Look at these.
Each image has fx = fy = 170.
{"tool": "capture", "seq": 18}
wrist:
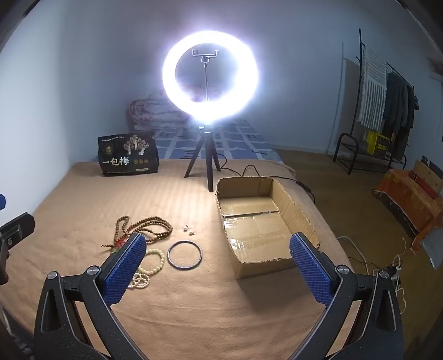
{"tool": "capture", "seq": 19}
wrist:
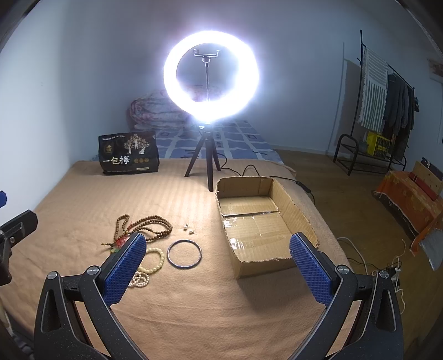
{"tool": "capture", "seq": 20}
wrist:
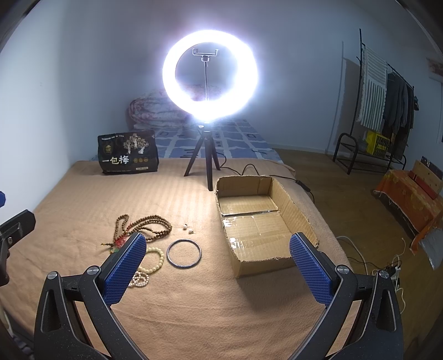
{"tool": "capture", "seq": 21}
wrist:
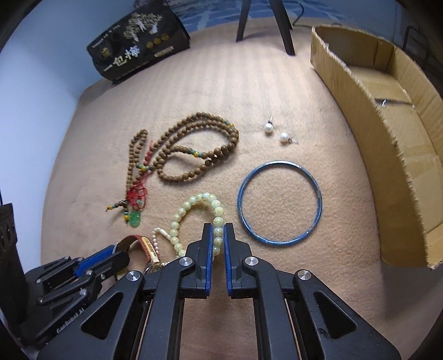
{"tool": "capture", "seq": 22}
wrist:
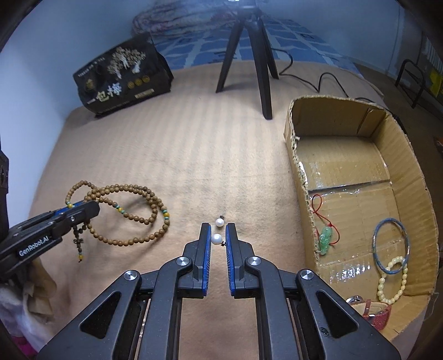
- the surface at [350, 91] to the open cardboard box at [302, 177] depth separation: 0.125 meters
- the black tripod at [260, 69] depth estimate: 0.197 meters
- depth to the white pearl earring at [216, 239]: 0.113 meters
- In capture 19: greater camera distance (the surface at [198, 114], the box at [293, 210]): the surface at [198, 114]
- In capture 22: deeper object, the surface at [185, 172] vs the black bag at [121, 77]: the black bag at [121, 77]
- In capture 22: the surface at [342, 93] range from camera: 0.241 meters
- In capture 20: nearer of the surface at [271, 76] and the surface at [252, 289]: the surface at [252, 289]
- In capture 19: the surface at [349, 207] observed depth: 0.986 meters
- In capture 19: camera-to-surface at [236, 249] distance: 0.327 meters
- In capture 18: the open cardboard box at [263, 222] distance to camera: 0.400 meters
